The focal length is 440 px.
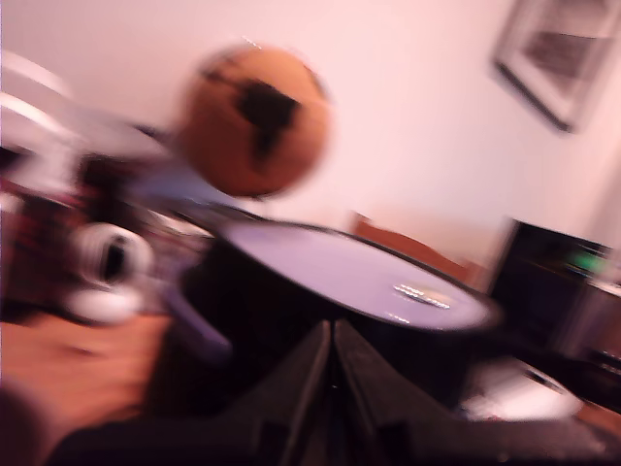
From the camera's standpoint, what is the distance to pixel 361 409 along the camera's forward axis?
86 mm

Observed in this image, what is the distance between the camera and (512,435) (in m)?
0.054

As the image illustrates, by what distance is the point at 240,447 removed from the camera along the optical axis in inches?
2.12

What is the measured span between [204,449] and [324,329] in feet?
0.230

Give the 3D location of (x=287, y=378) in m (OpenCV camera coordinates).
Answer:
(-0.006, 0.032, 0.095)

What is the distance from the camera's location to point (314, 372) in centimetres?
9.8

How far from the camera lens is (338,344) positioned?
11.4 centimetres

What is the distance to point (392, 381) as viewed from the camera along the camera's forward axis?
92 millimetres

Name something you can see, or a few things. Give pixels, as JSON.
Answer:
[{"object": "metal button", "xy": [423, 293]}]

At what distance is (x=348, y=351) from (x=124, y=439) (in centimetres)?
6.1

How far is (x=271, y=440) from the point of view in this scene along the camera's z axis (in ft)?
0.205

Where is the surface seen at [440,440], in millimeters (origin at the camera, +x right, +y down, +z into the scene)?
(15, 25, 54)

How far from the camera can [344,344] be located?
112 millimetres
